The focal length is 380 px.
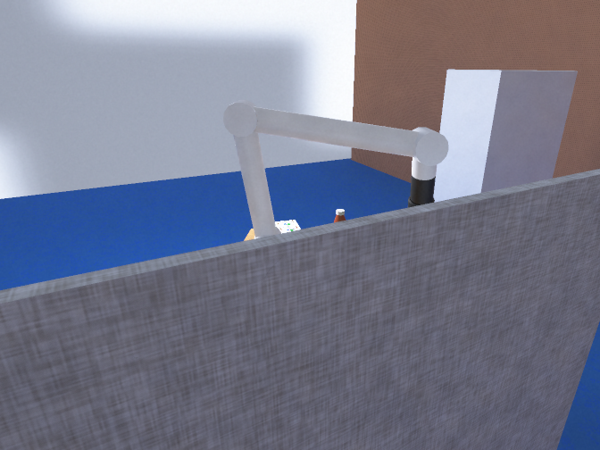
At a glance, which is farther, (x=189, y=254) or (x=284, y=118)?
(x=284, y=118)

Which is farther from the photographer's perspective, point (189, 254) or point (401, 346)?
point (401, 346)

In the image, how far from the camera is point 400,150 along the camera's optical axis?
801mm

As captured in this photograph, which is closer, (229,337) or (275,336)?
(229,337)

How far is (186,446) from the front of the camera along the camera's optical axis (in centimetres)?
37.4

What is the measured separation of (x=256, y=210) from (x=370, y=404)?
20.73 inches

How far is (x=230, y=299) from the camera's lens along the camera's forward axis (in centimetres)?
34.1

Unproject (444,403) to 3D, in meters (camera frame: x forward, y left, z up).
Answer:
(0.567, -0.218, -0.269)

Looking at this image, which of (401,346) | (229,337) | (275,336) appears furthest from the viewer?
(401,346)

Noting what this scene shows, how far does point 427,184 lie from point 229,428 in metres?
0.644

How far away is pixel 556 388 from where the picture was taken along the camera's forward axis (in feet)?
2.474

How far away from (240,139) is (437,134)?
1.354 ft

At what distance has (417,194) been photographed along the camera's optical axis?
2.835 ft

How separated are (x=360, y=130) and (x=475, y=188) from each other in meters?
1.258

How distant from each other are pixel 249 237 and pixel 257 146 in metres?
0.458

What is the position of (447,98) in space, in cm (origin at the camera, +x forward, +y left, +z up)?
(188.0, -74.0, 63.4)

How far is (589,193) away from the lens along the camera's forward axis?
1.826ft

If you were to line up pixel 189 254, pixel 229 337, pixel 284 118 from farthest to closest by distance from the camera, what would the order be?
pixel 284 118 → pixel 229 337 → pixel 189 254

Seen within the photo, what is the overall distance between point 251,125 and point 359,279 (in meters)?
0.519

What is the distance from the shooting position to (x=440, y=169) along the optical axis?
200.6cm

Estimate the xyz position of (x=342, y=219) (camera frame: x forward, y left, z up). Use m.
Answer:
(1.325, -0.147, 0.020)

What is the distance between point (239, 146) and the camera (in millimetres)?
848

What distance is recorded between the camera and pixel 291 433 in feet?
1.428
